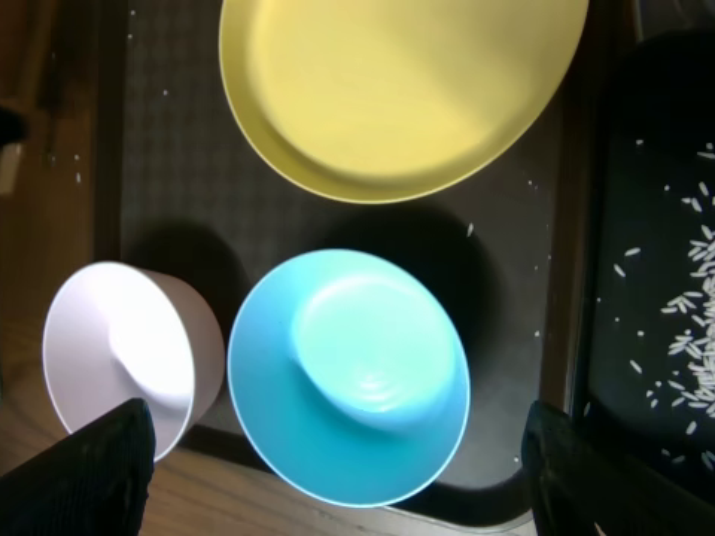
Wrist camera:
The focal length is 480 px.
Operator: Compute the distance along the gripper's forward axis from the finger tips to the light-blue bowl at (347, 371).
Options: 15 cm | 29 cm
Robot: 15 cm
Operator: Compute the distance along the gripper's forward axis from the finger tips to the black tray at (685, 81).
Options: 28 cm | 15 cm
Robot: 15 cm
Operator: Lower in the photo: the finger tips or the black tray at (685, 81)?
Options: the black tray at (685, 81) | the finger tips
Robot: the finger tips
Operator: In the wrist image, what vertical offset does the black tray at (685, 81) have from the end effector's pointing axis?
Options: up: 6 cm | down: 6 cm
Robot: up: 6 cm
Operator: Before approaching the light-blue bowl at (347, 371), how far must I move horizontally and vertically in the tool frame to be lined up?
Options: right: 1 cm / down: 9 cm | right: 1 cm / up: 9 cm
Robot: right: 1 cm / down: 9 cm
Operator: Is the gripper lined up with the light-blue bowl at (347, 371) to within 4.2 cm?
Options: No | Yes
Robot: No
